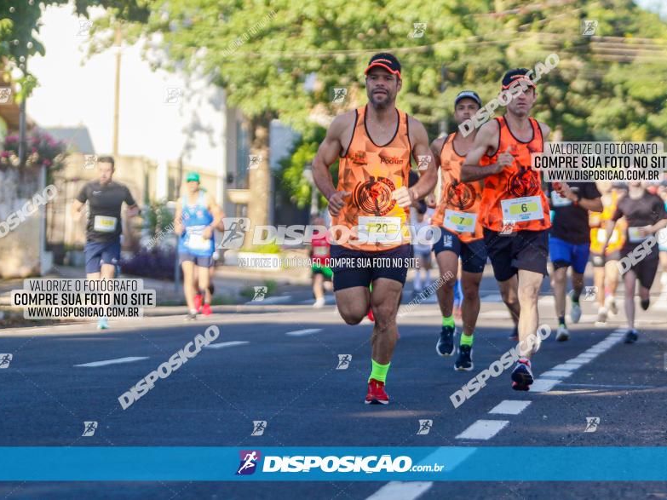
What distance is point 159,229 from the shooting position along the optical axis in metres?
28.1

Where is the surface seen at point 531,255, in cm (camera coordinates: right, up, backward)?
(139, -4, -977)

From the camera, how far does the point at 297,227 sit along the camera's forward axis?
44.0 meters

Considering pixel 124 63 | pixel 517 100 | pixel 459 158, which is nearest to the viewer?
pixel 517 100

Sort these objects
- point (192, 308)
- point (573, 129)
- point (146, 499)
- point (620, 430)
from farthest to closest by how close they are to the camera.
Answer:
point (573, 129) → point (192, 308) → point (620, 430) → point (146, 499)

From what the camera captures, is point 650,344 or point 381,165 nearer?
point 381,165

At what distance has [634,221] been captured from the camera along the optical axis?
1580cm

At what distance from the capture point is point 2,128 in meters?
42.9

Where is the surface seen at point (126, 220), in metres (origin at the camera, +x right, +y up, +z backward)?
(-4.37, 0.63, -29.35)

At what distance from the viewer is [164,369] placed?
35.1ft

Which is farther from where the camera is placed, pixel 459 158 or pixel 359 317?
pixel 459 158

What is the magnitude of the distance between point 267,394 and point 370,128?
1.86 m

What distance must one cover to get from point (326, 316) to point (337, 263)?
10.8 m

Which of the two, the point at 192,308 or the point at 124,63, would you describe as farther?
the point at 124,63

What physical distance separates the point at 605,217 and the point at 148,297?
7227 mm

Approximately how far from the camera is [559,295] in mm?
15248

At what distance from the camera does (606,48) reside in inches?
1786

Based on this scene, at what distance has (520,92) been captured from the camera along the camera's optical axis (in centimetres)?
957

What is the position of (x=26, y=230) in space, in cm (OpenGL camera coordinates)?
(-530, 34, -2402)

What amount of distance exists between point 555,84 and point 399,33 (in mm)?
11168

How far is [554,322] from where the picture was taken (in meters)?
18.4

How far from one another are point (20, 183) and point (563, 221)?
11.6 meters

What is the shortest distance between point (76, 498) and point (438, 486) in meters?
1.46
